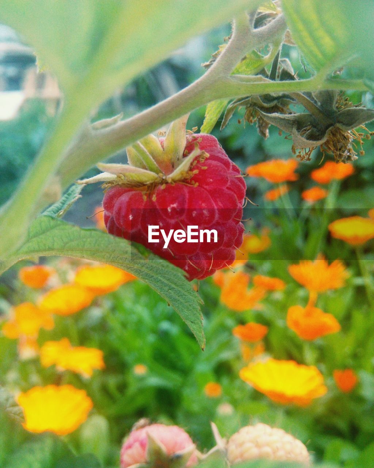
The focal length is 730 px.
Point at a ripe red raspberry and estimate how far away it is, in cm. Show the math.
Pixel: (178, 199)
Edges: (128, 157), (239, 245)
Size in the image = √((239 - 128)² + (245 - 157)²) = 142 px
Real size ≈ 2.0 cm
Distance from the camera = focal length × real size / size in the image = 730 × 2.0 / 142 = 10.3 cm
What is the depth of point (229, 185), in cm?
10.6
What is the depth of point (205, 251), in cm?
10.6
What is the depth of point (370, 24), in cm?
6.9
